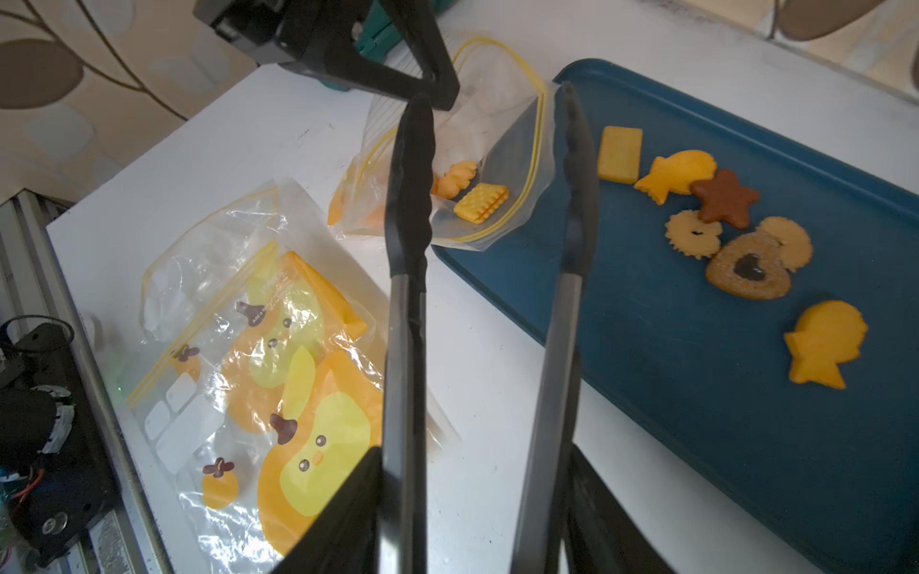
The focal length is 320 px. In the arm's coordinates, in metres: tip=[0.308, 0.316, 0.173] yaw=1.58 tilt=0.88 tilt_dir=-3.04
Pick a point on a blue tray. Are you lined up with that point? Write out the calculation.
Blue tray: pixel (809, 451)
Going straight down, the gripper lands at: (491, 445)
Error right in the image: about 0.210 m
Error up in the image: about 0.000 m
Image right, in the arm's axes = (cos(yaw), sin(yaw)) = (cos(1.58), sin(1.58)) = (-0.009, 1.000)
Image up, in the arm's axes = (-sin(yaw), cos(yaw)) = (-1.000, -0.009)
Move = error right * image right + error up * image up = 0.210 * (-0.009, 1.000) + 0.000 * (-1.000, -0.009) = (-0.002, 0.210) m
Target = tip + move = (0.308, 0.316) + (-0.002, 0.210) = (0.306, 0.526) m
Length of the move = sqrt((-0.002)^2 + 0.210^2) = 0.210 m
Lined up (within 0.02 m)? 0.210 >= 0.02, so no
